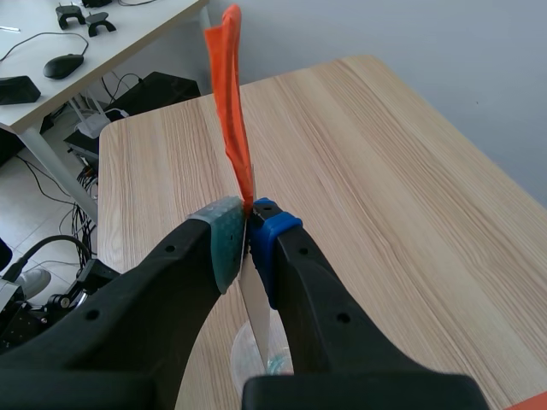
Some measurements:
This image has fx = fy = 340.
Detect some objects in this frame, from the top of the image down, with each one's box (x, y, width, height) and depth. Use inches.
black plastic bracket: [85, 12, 31, 26]; 36.0 in
black computer mouse: [43, 54, 41, 25]; 31.8 in
black plastic box: [0, 76, 41, 29]; 29.3 in

